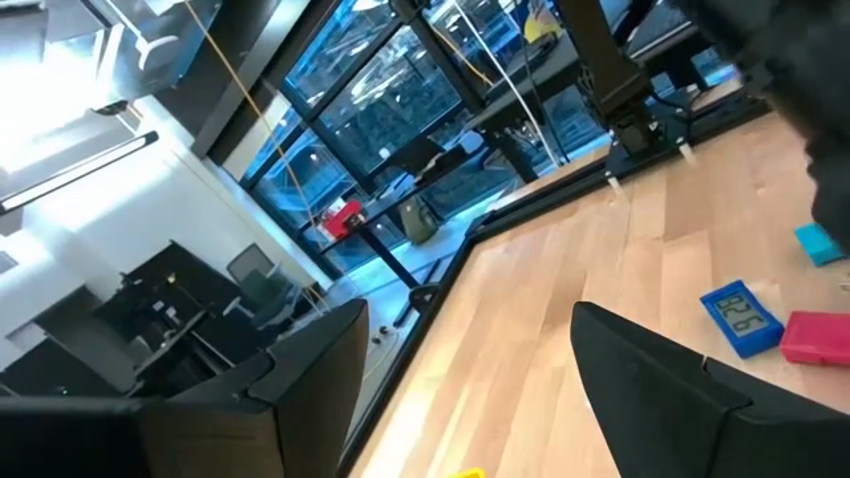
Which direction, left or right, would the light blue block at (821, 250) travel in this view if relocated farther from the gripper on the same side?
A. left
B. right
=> B. right
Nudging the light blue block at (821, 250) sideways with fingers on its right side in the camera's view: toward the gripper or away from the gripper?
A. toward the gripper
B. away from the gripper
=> A. toward the gripper
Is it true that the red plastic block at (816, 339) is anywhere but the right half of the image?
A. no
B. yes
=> A. no
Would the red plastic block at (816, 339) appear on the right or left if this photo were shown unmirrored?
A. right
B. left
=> A. right
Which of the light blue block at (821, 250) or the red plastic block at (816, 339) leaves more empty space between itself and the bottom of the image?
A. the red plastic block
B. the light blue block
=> B. the light blue block
